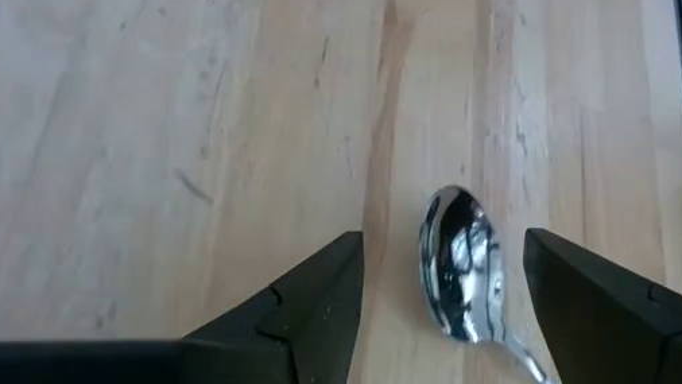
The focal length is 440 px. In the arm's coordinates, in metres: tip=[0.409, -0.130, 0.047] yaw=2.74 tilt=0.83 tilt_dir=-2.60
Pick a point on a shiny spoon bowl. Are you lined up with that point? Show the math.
Shiny spoon bowl: pixel (458, 263)
Where the gripper would land if lowered vertically: (351, 259)
Gap right in the picture ≈ 0.029 m
Gap up in the picture ≈ -0.001 m
Picture right, in the arm's axes = (cos(yaw), sin(yaw)) = (cos(2.74), sin(2.74)) = (-0.920, 0.391)
Picture up, in the arm's axes = (-sin(yaw), cos(yaw)) = (-0.391, -0.920)
Move = gap right · picture right + gap up · picture up = 0.029 · (-0.920, 0.391) + (-0.001) · (-0.391, -0.920) = (-0.026, 0.012) m
New position = tip + move = (0.409, -0.130) + (-0.026, 0.012) = (0.383, -0.118) m
Length of the move = √((-0.026)² + 0.012²) = 0.029 m
Lined up (within 0.02 m)? 0.029 ≥ 0.02, so no
